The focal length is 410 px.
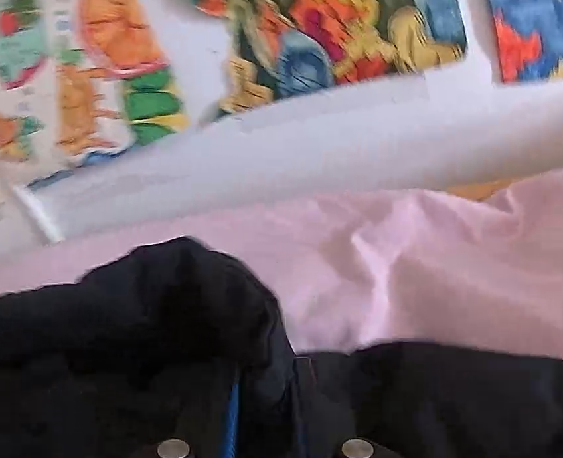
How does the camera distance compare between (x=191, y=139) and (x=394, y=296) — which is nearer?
(x=394, y=296)

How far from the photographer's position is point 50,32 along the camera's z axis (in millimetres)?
323

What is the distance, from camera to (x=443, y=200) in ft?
0.914

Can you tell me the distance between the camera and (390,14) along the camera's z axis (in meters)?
0.287

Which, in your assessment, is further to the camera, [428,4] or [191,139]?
[191,139]

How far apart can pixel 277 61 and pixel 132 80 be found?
0.136 metres

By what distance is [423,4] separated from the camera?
27.7cm

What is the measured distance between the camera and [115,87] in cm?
35.2

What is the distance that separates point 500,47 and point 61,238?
534mm

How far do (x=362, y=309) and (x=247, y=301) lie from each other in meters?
0.140

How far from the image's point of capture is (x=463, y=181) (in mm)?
356

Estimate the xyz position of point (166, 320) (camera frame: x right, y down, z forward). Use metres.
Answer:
(-0.037, 0.030, 0.129)

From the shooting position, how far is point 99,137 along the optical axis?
1.255 feet

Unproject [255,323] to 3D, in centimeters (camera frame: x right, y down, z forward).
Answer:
(-0.8, 2.9, 12.3)

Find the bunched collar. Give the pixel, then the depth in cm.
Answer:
(135, 308), 13.0 cm

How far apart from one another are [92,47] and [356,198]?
10.91 inches

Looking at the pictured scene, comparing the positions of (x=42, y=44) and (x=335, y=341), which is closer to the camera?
(x=335, y=341)

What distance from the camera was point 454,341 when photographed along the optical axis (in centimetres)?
20.4
